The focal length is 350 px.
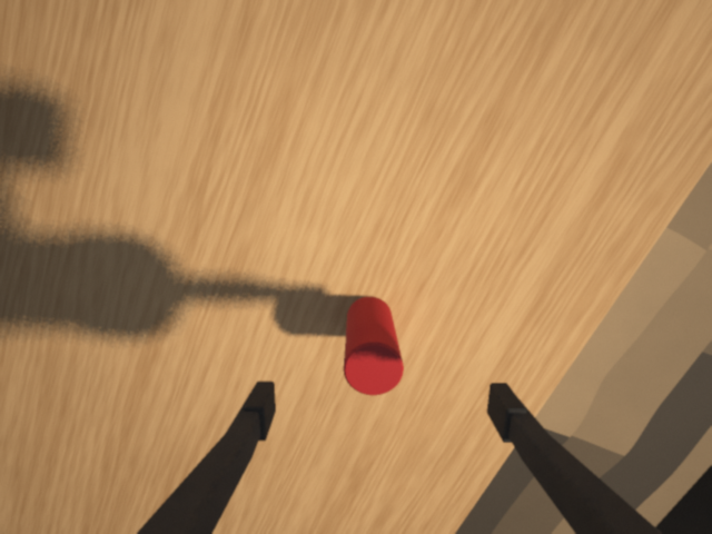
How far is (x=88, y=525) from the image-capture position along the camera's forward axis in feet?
0.901

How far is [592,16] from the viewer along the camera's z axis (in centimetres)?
18.0

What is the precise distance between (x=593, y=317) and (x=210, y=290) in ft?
0.797

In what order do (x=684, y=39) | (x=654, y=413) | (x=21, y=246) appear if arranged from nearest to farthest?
(x=684, y=39), (x=21, y=246), (x=654, y=413)

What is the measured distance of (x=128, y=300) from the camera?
0.735 ft

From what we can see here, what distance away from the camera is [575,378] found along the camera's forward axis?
0.239m

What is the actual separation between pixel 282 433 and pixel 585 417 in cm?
21.4

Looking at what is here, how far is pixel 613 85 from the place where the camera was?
18.9cm

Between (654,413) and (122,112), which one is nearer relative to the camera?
(122,112)

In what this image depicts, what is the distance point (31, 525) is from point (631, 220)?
478 mm

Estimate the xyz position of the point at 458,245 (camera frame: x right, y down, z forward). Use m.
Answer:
(0.062, -0.013, 0.213)

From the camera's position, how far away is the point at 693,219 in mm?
210

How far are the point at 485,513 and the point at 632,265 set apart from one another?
0.210m

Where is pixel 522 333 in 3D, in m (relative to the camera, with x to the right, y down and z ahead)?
(0.107, 0.043, 0.228)

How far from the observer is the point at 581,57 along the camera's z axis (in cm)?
18.5

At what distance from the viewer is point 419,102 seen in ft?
0.629

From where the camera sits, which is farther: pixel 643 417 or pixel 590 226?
pixel 643 417
